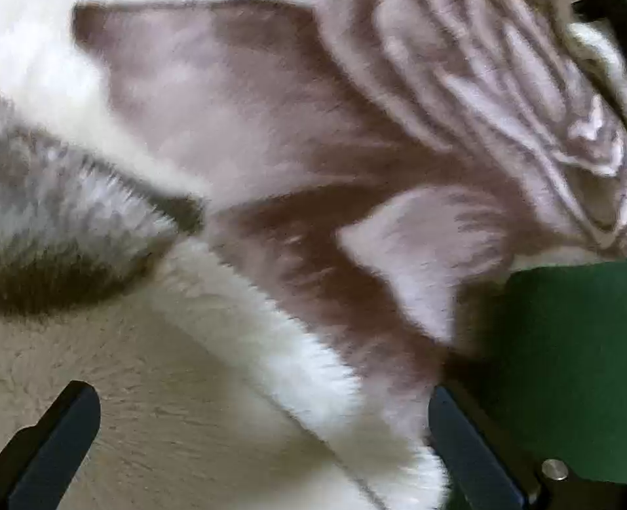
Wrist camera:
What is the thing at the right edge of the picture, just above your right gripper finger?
A plain dark green object

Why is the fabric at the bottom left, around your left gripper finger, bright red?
It isn't red; it's cream or beige.

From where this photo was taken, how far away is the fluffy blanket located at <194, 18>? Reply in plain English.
Looking through the camera, the fluffy blanket located at <194, 18> is about 18.6 centimeters away.

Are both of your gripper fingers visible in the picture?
Yes, one shows at the lower left and the other at the lower right.

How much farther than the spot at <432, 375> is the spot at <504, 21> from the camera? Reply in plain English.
The distance from the camera to the spot at <504, 21> exceeds that to the spot at <432, 375> by 7.9 centimeters.

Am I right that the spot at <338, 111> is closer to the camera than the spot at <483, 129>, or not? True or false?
True.

